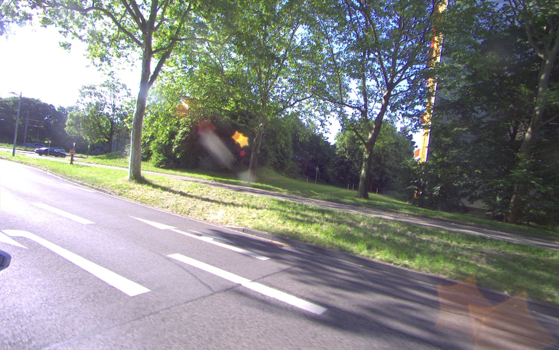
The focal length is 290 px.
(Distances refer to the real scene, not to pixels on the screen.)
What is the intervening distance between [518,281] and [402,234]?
3013mm

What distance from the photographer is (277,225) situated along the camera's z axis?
861cm

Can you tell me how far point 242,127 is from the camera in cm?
2940

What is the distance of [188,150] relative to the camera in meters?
28.0

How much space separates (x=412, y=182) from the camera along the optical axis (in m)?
18.1

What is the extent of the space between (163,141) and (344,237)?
26045 millimetres

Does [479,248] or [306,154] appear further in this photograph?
[306,154]

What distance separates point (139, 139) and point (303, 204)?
29.9 feet

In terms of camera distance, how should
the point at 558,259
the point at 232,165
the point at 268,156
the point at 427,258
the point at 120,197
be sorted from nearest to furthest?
the point at 427,258, the point at 558,259, the point at 120,197, the point at 232,165, the point at 268,156

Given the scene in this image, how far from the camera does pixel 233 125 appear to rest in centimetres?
2931

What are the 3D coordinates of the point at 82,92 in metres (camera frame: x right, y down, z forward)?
(-28.53, -12.49, 41.34)

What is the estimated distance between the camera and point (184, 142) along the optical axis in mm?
28008

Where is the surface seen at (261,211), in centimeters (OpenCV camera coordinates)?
(-73, 102, 1078)

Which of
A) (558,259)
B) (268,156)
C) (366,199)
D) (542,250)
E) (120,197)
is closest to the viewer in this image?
(558,259)

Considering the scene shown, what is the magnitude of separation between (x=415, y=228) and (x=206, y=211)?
7374 mm

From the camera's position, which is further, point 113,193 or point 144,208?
point 113,193

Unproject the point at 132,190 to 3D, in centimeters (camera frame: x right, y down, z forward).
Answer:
(-681, 33, 1321)

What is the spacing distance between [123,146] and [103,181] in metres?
27.1

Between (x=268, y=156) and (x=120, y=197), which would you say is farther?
(x=268, y=156)

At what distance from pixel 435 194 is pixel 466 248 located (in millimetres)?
9942

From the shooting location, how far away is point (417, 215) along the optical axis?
14.1m

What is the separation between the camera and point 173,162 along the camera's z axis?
28.2 meters

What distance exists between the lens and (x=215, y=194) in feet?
46.2
